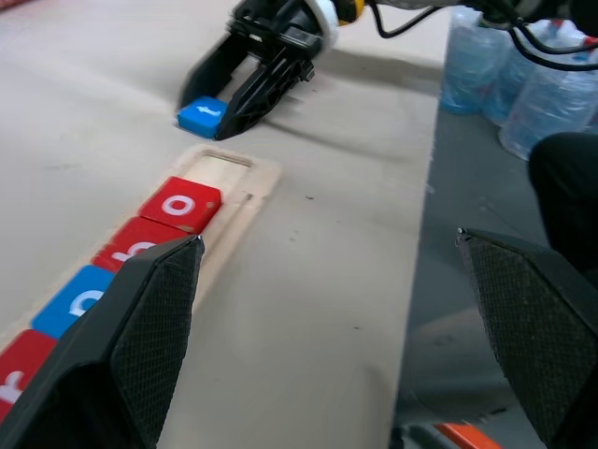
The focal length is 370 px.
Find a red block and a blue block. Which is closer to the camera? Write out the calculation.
Red block: at (183, 205), depth ~ 18.2 cm
Blue block: at (90, 282), depth ~ 14.6 cm
Depths: 14.6 < 18.2
Closer to the camera: blue block
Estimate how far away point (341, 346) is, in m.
0.145
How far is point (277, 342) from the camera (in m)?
0.144
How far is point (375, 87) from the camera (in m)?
0.304
